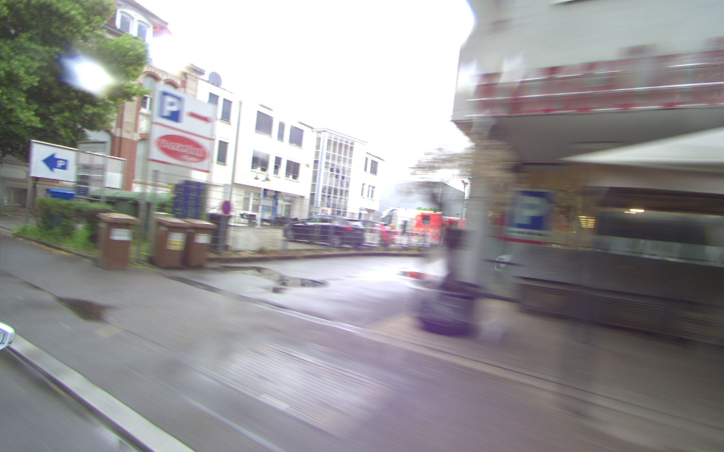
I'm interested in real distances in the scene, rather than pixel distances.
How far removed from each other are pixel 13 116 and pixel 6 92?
2.55 feet

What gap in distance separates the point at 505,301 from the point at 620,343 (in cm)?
275

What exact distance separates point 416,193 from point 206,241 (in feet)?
20.7

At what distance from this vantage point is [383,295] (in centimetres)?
796

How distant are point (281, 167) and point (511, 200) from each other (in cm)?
3146

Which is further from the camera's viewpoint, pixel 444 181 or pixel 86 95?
pixel 86 95

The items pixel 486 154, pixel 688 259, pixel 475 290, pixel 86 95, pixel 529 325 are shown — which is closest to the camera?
pixel 486 154

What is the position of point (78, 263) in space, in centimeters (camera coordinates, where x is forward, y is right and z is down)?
(754, -578, 54)

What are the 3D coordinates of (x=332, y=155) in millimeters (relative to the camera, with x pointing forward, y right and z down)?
(41649, -3453, -8663)

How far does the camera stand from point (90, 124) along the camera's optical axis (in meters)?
15.0

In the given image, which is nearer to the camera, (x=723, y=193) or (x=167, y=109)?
(x=723, y=193)

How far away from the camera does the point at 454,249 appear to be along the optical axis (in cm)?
524

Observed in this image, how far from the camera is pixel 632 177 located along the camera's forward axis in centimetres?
301

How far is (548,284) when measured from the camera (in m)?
6.85

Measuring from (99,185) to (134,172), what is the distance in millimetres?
15616

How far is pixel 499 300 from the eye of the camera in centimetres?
829

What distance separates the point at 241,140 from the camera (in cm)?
3015

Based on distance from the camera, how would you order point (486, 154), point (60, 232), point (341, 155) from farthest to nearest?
point (341, 155)
point (60, 232)
point (486, 154)

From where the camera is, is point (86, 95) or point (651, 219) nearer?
point (651, 219)

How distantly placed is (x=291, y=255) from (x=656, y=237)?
31.9 ft

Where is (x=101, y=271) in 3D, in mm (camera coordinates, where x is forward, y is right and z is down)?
(7228, -5091, 655)

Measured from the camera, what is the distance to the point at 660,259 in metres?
6.98

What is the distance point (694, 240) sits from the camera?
6926mm
